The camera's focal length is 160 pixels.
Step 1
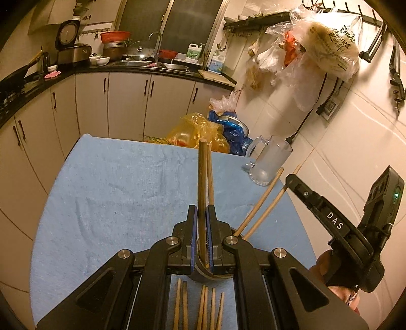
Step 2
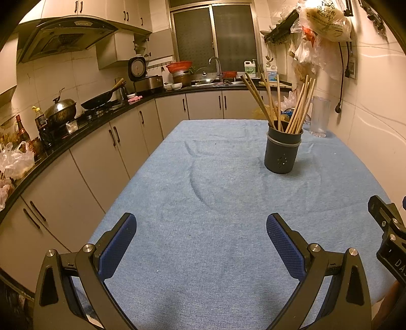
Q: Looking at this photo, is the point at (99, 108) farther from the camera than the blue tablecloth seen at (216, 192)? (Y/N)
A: Y
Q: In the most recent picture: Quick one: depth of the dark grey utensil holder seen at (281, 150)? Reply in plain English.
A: It's roughly 292 mm from the lens.
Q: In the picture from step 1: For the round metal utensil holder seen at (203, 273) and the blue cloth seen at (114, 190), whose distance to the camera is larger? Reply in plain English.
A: I think the blue cloth.
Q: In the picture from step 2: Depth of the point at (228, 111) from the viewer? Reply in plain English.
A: 1473 mm from the camera.
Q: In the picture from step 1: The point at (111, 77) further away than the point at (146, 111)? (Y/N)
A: N
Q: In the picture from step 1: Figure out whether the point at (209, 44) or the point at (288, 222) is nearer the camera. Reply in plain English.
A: The point at (288, 222), I think.
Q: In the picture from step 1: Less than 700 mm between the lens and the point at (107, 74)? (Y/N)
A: N
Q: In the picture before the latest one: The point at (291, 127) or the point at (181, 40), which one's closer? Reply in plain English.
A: The point at (291, 127) is nearer the lens.
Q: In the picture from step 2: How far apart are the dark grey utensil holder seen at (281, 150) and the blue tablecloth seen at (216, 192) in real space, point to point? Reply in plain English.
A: Best guess: 162 mm.
